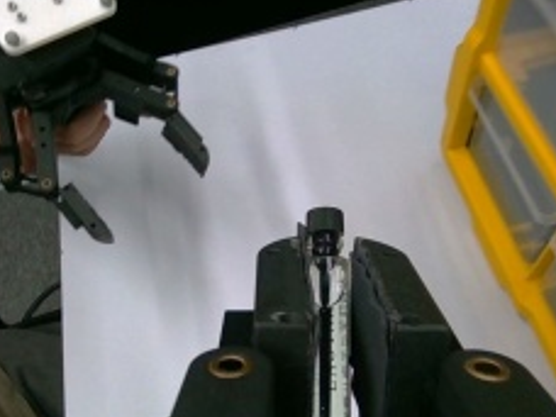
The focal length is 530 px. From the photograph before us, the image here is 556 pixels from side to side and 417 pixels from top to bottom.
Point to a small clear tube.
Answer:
(327,352)

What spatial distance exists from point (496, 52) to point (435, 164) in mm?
128

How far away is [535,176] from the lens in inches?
12.43

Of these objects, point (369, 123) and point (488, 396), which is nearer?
point (488, 396)

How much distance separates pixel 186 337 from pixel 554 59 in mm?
297

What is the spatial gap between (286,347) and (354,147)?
410 millimetres

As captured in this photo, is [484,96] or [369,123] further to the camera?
[369,123]

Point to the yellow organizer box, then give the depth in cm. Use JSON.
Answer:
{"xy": [537, 276], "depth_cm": 35.5}

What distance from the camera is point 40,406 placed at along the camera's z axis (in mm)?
472

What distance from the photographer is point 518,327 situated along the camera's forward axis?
37.0cm

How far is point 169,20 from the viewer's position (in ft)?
3.000

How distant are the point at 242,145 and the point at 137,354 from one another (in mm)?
206

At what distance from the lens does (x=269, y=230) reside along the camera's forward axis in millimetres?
435

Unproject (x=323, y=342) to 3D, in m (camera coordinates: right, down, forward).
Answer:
(0.008, 0.023, 0.089)

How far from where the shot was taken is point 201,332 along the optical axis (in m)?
0.392

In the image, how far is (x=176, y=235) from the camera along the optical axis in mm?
441

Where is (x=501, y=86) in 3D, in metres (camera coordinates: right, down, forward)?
(0.139, -0.076, 0.335)

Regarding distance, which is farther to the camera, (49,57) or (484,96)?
(484,96)

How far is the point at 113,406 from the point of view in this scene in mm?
368
